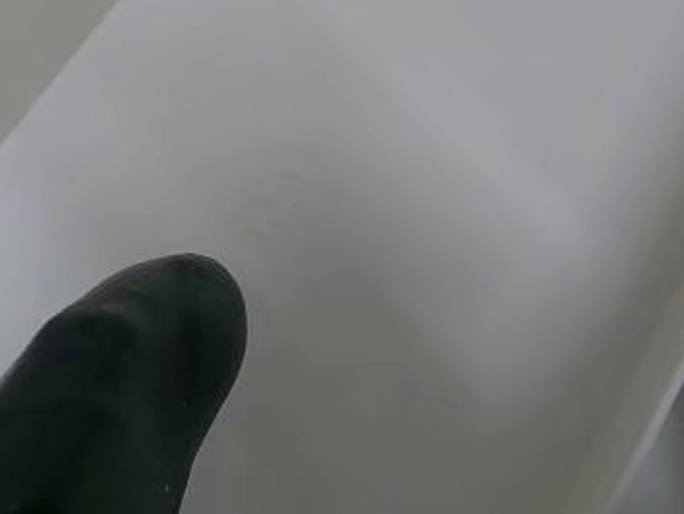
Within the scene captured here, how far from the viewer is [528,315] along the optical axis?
0.112 m

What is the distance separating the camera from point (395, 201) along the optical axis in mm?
126

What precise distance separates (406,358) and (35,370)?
56 millimetres

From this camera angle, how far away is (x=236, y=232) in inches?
5.18

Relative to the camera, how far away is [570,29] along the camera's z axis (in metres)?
0.133

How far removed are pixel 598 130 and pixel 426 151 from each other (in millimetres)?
28

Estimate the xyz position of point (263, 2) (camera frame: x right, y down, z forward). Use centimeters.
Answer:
(-1.5, -5.0, 15.4)

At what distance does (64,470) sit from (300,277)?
65mm

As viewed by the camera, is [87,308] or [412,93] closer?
[87,308]

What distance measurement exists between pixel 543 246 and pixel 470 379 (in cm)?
2.3

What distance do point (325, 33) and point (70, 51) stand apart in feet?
0.170

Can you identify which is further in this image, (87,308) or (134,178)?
(134,178)

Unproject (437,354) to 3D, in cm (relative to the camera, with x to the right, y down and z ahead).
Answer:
(1.4, 1.4, 11.3)

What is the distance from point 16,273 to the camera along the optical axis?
0.139 meters

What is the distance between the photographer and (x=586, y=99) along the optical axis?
0.415ft

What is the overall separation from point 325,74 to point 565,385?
2.78 inches

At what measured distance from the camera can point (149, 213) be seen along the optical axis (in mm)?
137

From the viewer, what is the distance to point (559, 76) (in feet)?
0.426

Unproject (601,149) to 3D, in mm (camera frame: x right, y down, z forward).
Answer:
(41, -17, 122)

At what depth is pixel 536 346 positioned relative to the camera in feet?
0.360
